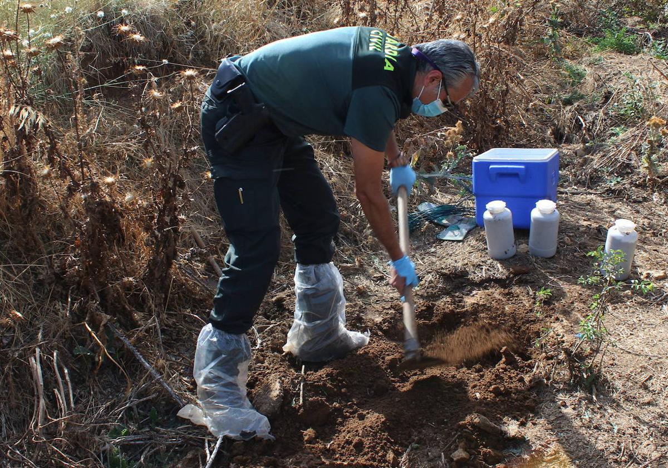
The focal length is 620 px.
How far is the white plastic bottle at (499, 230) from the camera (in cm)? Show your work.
Endpoints: (495, 200), (502, 259)
Actual size: about 37.9 cm
Size in pixels = sqrt((502 - 495)^2 + (259 - 200)^2) = 59 px
Distance = focal length * actual size / size in pixels = 620 * 37.9 / 59 = 398.3 cm
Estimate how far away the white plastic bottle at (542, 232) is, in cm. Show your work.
Endpoints: (547, 199), (542, 257)
Actual size: about 36.8 cm
Size in pixels = sqrt((547 - 542)^2 + (257 - 199)^2) = 58 px
Distance = focal length * actual size / size in pixels = 620 * 36.8 / 58 = 393.4 cm
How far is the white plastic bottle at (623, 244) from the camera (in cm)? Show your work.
Endpoints: (628, 219), (615, 279)
Actual size: about 35.1 cm
Size in pixels = sqrt((628 - 615)^2 + (279 - 219)^2) = 61 px
Distance = focal length * actual size / size in pixels = 620 * 35.1 / 61 = 356.8 cm
